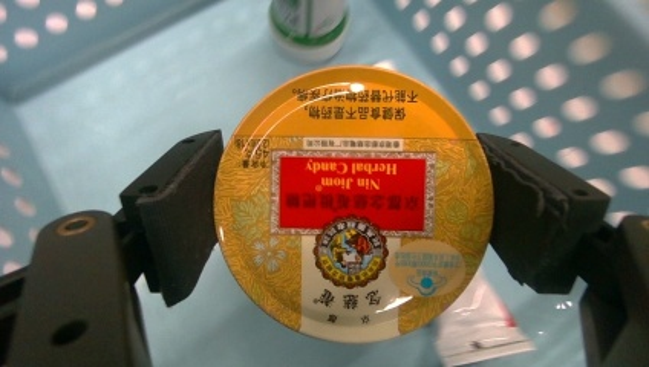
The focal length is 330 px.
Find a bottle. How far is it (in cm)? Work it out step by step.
Pixel: (309, 26)
Opposite edges: (271, 30), (345, 30)
Size in pixels = 345 − 271 = 74 px
Physical size ≈ 3.6 cm
Distance = focal length × physical size / size in pixels = 330 × 3.6 / 74 = 16.1 cm
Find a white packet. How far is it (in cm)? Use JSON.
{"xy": [479, 324], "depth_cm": 13.4}
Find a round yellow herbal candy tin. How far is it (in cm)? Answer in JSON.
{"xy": [352, 202], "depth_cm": 7.7}
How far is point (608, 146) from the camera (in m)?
0.114
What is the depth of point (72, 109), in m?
0.168
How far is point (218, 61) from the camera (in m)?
0.175
